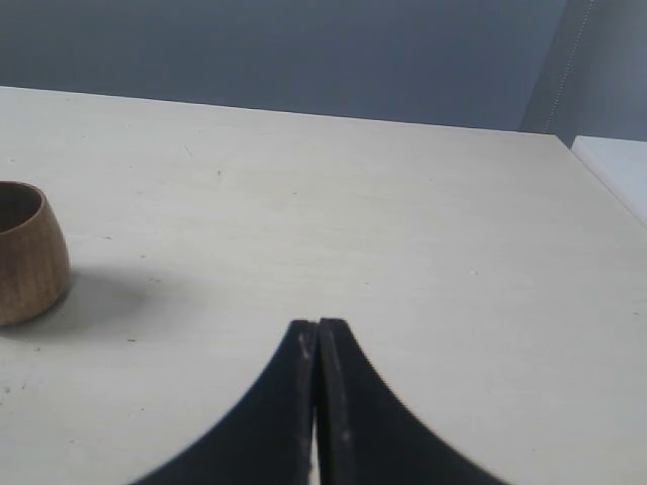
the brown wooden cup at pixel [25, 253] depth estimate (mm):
298
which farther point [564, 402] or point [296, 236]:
point [296, 236]
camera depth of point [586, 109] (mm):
954
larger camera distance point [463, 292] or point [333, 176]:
point [333, 176]
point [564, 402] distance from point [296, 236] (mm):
237
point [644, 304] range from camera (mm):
416
